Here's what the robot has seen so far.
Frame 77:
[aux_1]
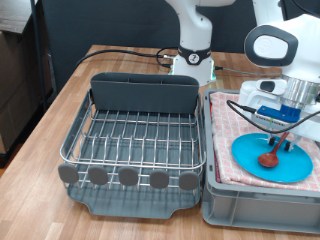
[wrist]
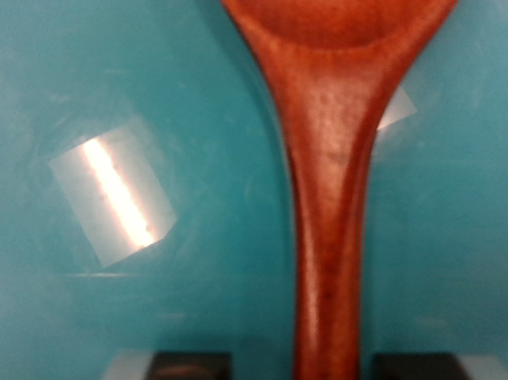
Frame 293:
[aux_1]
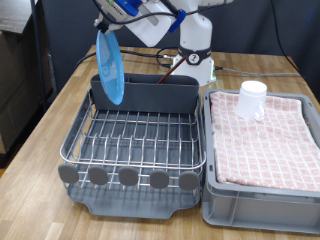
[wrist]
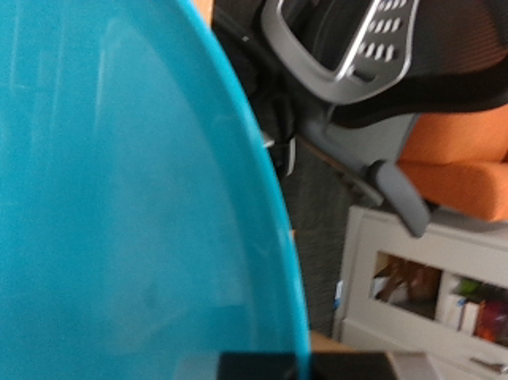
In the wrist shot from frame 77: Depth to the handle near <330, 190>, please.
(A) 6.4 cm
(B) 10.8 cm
A
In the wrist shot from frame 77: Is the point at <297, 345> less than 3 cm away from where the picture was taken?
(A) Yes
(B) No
B
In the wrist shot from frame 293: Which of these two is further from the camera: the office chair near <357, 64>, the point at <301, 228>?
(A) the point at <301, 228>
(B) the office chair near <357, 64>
A
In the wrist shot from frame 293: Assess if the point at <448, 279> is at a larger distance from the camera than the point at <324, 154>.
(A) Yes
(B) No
A
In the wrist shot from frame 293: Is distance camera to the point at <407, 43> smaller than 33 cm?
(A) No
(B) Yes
A
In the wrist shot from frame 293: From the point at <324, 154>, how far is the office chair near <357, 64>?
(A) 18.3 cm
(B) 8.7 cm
A
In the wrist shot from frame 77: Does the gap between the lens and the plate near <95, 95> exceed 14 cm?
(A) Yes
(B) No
B
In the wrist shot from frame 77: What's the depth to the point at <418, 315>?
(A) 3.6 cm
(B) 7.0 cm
B
